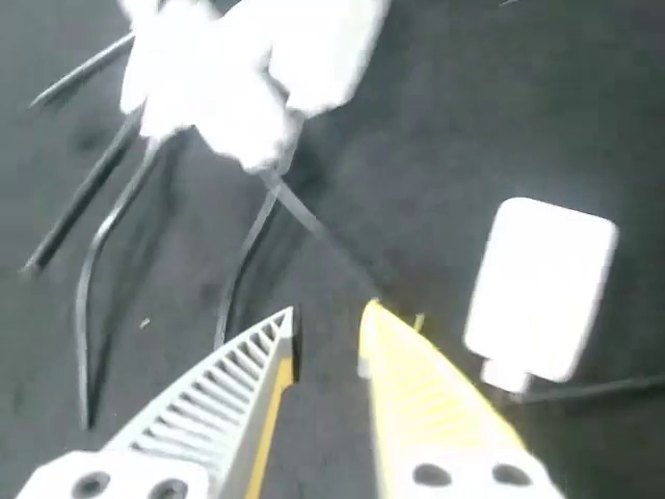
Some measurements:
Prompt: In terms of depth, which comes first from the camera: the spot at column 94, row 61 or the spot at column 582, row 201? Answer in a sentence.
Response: The spot at column 582, row 201 is nearer.

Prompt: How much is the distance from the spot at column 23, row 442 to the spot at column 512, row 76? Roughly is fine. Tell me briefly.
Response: Approximately 25 centimetres.

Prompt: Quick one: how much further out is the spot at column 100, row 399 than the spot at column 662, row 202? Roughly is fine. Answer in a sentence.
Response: The spot at column 100, row 399 is 5 centimetres farther back.

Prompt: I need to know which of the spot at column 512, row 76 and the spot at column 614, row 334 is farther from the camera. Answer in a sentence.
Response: It would be the spot at column 512, row 76.

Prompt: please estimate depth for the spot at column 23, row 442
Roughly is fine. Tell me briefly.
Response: Close to 20 centimetres.

